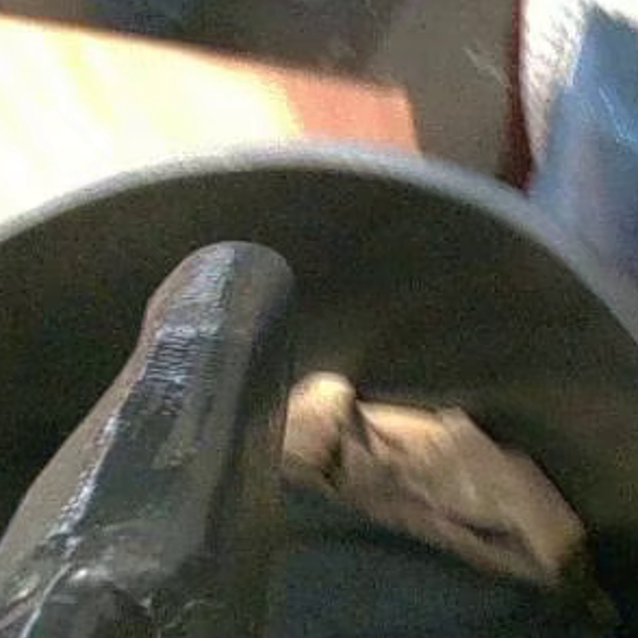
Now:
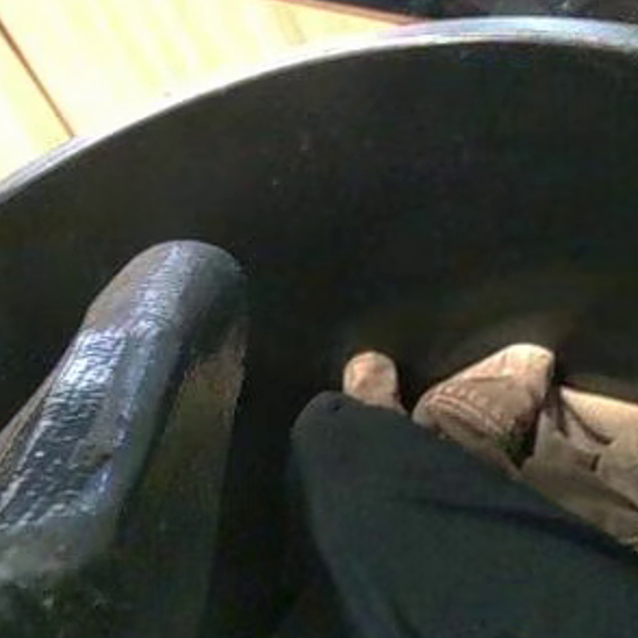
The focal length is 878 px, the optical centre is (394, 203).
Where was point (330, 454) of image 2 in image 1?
hidden
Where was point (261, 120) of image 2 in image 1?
[75, 245]
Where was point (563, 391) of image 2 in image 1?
[362, 409]
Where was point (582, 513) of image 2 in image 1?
[388, 518]
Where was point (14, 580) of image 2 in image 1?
on the gripper
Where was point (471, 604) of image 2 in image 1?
[306, 614]
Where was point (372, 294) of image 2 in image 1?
hidden
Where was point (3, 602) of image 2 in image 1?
on the gripper
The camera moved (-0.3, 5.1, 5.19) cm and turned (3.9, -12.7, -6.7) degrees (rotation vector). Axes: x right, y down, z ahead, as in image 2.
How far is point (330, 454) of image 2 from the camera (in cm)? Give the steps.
Same point in image 1: hidden, so can't triangulate
Estimated depth ≈ 28.8 cm
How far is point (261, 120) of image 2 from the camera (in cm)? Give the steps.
Same point in image 1: (75, 245)
Lens distortion: small
Without the rotation = (75, 245) rotated by (-3.9, 12.7, 6.7) degrees = (275, 277)
Disparity in y = 277 − 120 = 157 px
Pixels from centre = 277 − 203 = 74 px
Depth = (focal length × move down − pixels from centre × move ahead) ÷ disparity = (878 × 5.1 − 74 × 5.19) ÷ 157 = (4477.8 − 384.06) ÷ 157 = 4093.74 ÷ 157 = 26.1 cm
